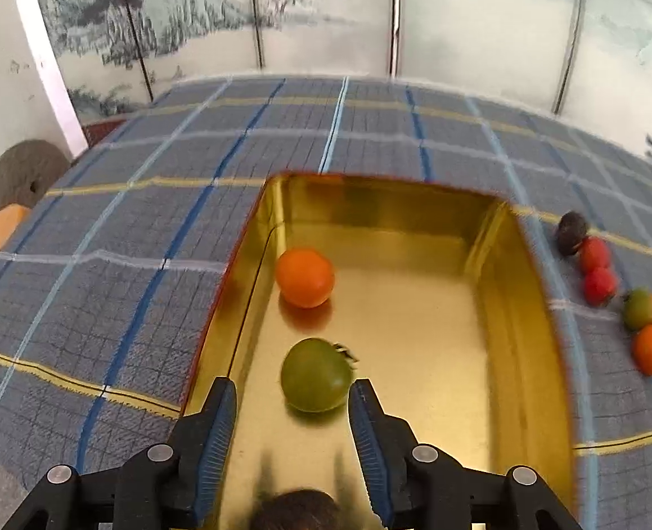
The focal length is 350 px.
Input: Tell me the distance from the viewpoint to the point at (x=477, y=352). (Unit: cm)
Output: ~19.9 cm
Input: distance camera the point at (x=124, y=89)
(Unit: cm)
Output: ~114.8 cm
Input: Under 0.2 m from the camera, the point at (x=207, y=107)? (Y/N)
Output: N
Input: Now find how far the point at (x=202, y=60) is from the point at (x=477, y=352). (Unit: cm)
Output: ~129.4 cm
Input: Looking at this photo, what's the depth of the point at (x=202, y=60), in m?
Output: ~1.053 m
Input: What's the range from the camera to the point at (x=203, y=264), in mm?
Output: ~243 mm
